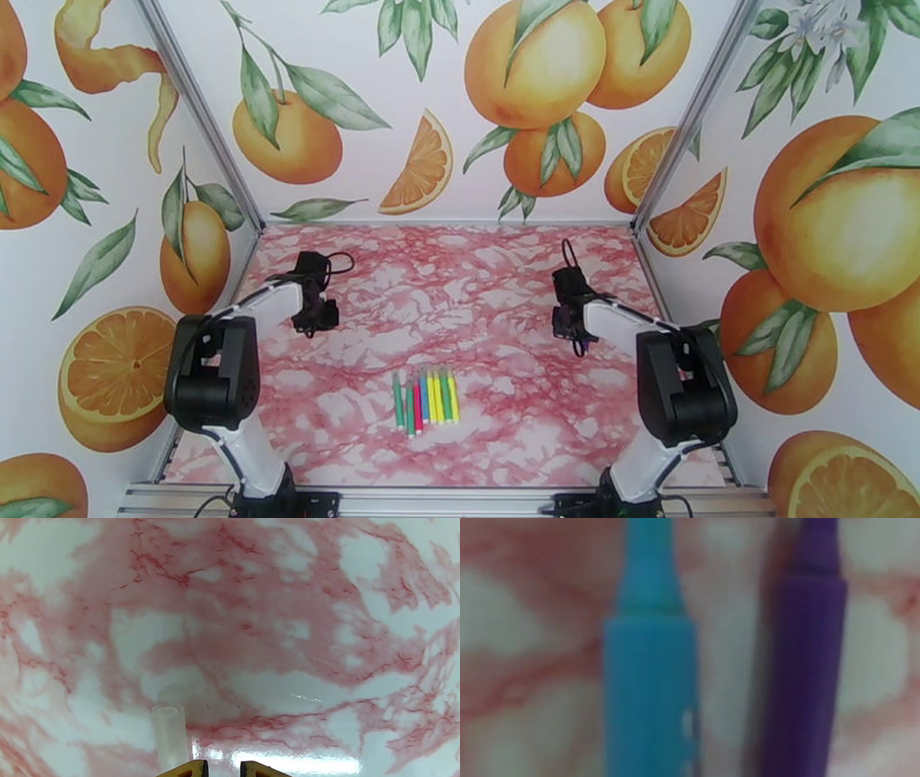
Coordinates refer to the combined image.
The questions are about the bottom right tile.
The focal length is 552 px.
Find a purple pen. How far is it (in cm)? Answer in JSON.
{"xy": [807, 631], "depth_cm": 10.5}
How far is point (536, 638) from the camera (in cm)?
10.6
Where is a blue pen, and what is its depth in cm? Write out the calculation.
Location: (650, 646)
Edges: (605, 731), (700, 730)
Size in pixels = √((700 - 605)² + (731 - 730)²) = 95 px
Actual size ≈ 1.4 cm
Distance from the camera = focal length · actual size / size in pixels = 552 · 1.4 / 95 = 8.1 cm
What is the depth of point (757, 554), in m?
0.114
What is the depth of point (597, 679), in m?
0.108
